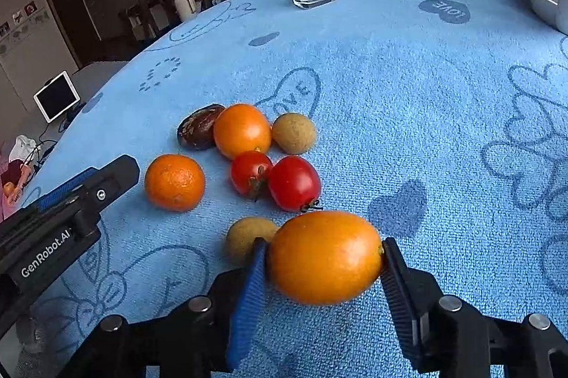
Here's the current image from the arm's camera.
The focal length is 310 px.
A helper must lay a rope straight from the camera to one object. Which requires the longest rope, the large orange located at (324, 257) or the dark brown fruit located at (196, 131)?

the dark brown fruit

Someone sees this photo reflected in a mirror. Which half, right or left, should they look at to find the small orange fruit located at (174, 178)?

right

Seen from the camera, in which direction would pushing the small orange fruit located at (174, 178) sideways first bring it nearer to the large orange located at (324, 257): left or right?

right

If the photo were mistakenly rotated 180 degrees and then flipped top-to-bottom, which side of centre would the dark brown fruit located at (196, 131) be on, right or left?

right

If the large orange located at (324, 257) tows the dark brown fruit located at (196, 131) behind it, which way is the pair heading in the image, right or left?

right

